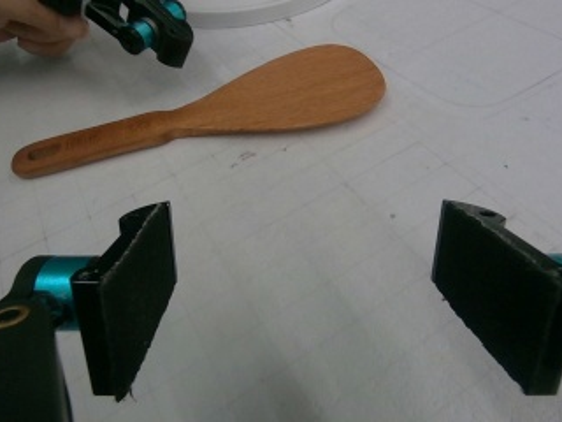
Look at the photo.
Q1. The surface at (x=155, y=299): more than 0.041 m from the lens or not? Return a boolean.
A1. true

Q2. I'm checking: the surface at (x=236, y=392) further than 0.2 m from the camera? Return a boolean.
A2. false

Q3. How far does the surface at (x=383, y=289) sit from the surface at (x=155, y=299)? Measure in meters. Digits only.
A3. 0.100

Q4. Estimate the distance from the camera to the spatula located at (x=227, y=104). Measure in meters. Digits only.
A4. 0.227

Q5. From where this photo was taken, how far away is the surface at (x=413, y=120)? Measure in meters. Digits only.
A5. 0.214

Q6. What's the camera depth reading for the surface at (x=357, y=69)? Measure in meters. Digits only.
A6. 0.233

